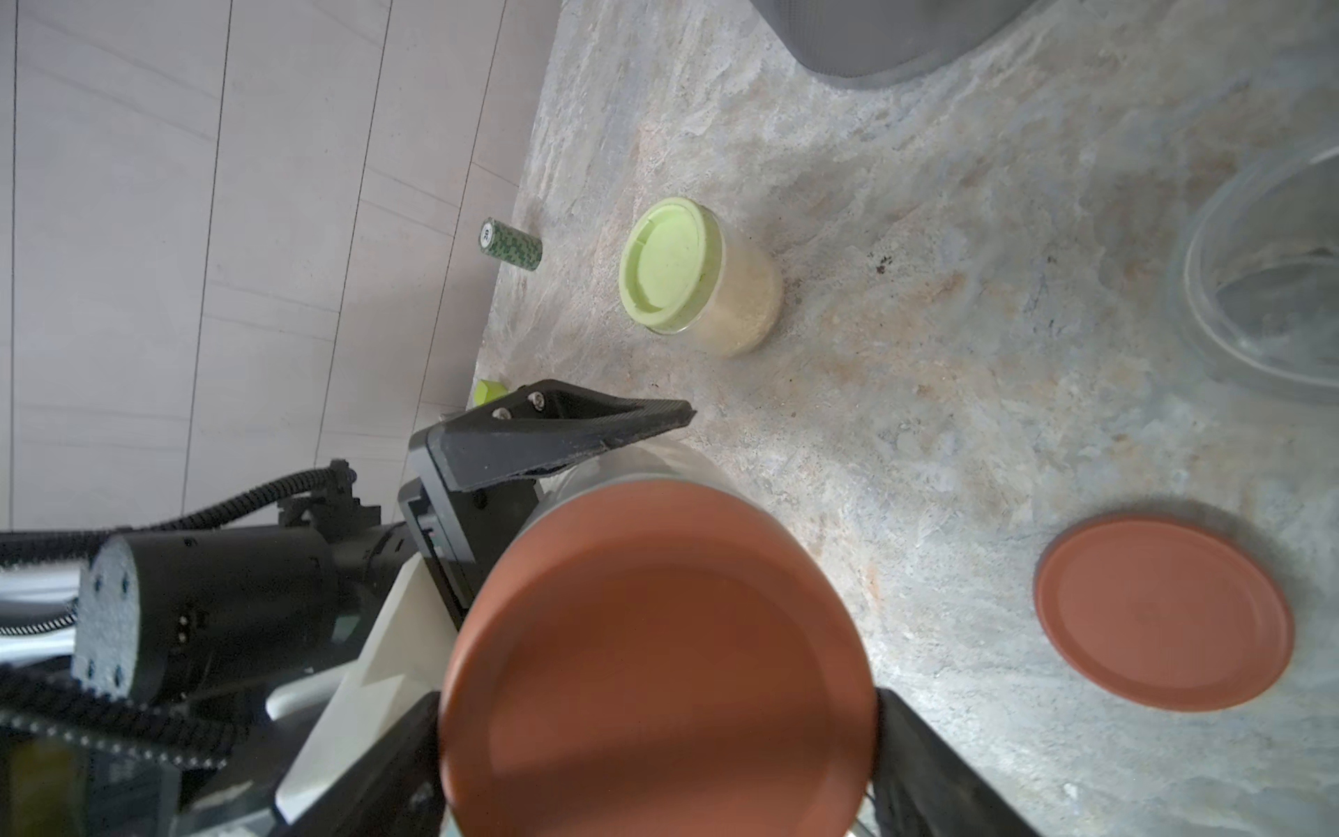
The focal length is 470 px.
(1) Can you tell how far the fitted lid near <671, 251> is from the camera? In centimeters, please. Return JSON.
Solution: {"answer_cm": 31.6}
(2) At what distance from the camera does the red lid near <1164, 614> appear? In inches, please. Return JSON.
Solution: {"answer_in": 8.7}
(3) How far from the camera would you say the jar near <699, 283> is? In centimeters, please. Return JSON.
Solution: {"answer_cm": 30.0}
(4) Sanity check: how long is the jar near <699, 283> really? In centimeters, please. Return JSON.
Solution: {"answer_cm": 12.5}
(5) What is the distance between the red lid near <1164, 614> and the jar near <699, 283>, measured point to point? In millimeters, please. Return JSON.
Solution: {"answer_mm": 284}
